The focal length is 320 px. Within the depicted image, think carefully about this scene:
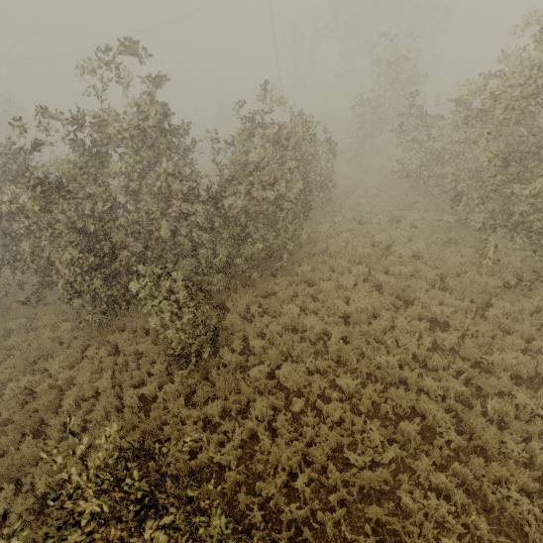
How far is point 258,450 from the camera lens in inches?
271

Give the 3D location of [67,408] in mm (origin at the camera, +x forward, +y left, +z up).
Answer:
(8621, 5618, -3771)

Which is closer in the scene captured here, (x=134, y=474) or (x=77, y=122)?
(x=134, y=474)

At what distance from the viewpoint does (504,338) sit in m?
7.67

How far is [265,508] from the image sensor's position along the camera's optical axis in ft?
20.1

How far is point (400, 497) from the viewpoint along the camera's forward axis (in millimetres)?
5940

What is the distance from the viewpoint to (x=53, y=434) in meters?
7.73

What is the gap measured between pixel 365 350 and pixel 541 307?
16.2ft

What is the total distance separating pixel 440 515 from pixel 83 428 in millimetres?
8123

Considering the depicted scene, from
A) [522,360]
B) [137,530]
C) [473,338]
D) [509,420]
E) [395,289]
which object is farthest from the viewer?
[395,289]

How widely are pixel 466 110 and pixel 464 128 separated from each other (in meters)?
0.56

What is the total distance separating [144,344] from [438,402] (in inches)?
309

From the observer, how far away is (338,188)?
16.6 m

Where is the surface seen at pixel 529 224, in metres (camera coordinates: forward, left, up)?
(7.70, -6.10, 1.12)

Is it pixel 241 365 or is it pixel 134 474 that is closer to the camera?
pixel 134 474

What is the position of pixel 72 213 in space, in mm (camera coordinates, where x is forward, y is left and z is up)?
(7639, 4913, 1435)

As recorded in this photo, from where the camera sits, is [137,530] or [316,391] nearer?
[137,530]

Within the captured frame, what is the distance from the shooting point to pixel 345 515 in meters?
5.85

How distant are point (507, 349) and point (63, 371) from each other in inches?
468

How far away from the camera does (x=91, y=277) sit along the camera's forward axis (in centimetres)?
845

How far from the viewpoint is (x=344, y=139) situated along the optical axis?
79.3 ft

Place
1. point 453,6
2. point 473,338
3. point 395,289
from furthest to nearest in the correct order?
point 453,6, point 395,289, point 473,338
